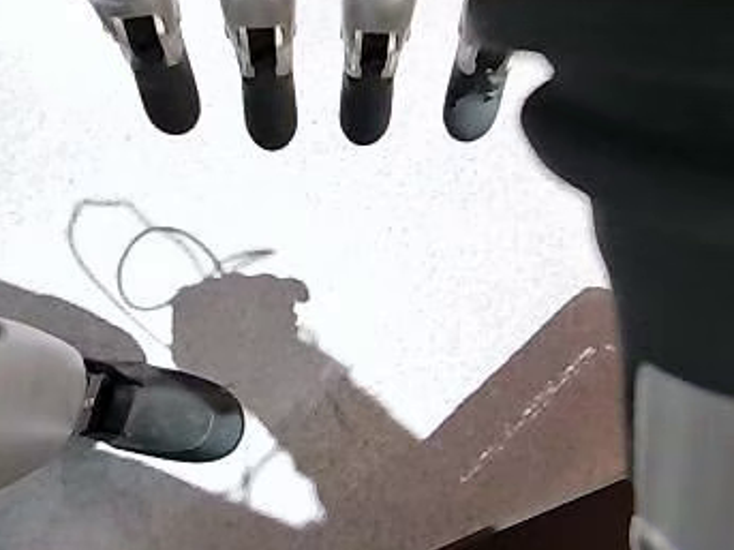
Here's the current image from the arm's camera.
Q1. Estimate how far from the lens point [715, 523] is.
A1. Estimated at 8.4 centimeters.

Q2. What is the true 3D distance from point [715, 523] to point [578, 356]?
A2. It's about 56.0 centimeters.

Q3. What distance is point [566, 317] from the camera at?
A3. Somewhere near 62.6 centimeters.

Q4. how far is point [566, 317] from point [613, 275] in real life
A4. Looks like 57.2 centimeters.

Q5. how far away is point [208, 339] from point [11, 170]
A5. ~20.3 centimeters

